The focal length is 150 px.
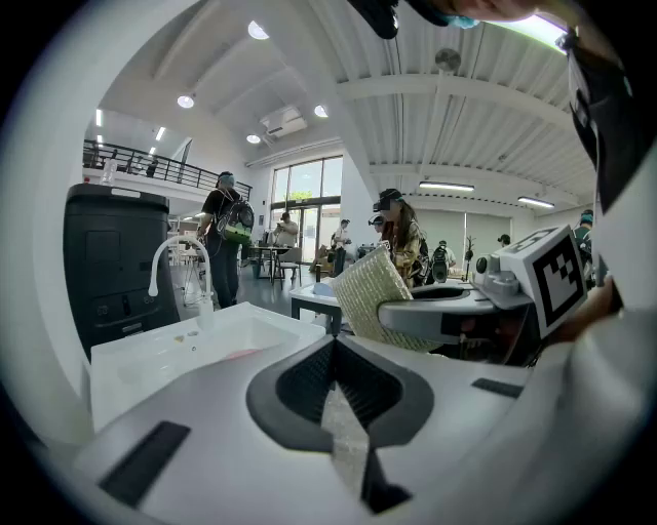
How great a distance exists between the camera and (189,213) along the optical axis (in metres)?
4.539

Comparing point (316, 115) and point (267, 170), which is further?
point (267, 170)

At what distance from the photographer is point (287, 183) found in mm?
6101

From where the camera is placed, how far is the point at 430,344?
10.7 cm

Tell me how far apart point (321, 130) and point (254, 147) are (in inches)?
134.07

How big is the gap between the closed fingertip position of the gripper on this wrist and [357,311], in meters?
0.051

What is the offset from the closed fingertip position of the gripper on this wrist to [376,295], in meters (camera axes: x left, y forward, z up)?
(-0.036, 0.035, 0.018)

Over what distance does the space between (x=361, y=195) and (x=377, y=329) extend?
16.294ft

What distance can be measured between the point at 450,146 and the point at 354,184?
3123 mm

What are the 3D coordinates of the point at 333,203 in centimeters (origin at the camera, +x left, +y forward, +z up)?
(-8.1, 540.2, 201.2)

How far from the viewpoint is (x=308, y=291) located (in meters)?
1.143

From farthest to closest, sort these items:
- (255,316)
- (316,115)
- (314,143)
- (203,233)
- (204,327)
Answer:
(314,143) → (316,115) → (203,233) → (255,316) → (204,327)

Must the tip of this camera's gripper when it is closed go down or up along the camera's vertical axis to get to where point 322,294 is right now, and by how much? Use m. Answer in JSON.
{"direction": "down", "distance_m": 0.206}

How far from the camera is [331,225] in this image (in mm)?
5553

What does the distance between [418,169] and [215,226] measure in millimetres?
3533

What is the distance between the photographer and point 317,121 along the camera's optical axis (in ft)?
13.167

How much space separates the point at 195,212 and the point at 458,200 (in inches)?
358.26

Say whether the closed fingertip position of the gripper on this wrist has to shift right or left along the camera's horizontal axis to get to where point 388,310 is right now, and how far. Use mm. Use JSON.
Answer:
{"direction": "right", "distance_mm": 42}

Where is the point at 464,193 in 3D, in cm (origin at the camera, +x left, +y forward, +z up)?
(-358.3, 319.5, 177.0)

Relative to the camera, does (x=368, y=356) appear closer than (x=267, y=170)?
Yes

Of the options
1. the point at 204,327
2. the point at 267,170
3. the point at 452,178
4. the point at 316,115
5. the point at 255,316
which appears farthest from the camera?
the point at 267,170

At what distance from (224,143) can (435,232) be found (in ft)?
26.641

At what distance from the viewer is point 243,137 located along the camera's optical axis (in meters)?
4.894

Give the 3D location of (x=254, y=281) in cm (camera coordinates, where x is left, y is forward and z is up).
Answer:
(170.3, 320.7, -50.0)

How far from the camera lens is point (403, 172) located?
2772 mm

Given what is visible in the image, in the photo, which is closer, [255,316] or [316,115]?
[255,316]

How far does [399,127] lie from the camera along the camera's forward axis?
1.684 meters
